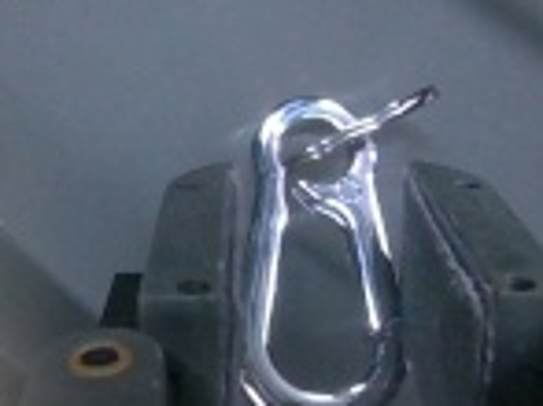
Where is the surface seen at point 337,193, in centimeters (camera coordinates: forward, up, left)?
(13.3, 0.2, -1.1)

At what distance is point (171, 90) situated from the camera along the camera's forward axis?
0.149 meters

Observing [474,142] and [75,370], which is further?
[474,142]

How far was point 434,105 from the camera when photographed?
14.9cm

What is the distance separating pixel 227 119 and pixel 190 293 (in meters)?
0.076

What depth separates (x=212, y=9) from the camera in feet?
0.489

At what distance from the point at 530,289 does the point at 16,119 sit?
0.343 ft

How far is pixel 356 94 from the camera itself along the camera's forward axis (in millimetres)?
149

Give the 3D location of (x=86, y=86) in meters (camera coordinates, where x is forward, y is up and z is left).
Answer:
(0.149, 0.022, 0.035)

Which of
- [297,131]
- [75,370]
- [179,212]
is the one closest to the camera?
[75,370]

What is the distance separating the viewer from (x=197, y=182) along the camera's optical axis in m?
0.106

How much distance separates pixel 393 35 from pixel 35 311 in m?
0.084

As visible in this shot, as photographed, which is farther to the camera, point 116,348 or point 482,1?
point 482,1

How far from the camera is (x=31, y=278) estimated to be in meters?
0.149

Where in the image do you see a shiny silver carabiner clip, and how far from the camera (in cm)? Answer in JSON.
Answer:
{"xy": [319, 297], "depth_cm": 14.1}

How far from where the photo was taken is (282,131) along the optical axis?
0.462 feet

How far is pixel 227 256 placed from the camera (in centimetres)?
8.4

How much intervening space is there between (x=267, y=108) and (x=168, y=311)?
0.078m
